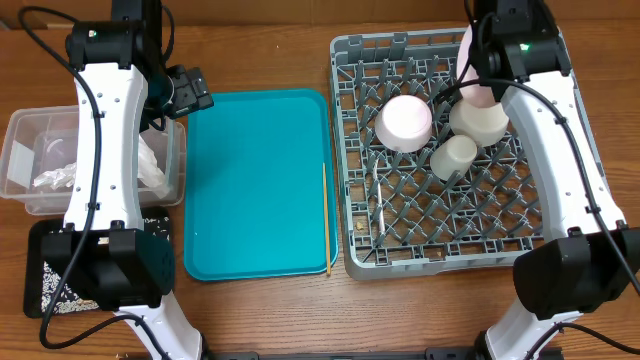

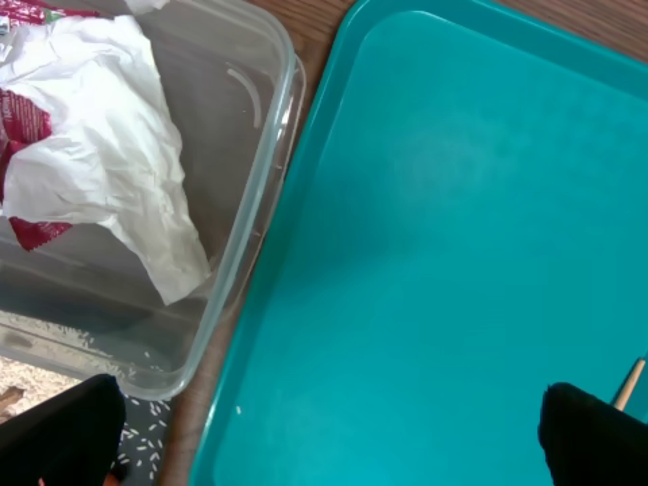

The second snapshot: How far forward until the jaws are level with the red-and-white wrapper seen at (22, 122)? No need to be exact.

17 cm forward.

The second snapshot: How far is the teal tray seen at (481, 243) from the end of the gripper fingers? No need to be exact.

23 cm in a straight line.

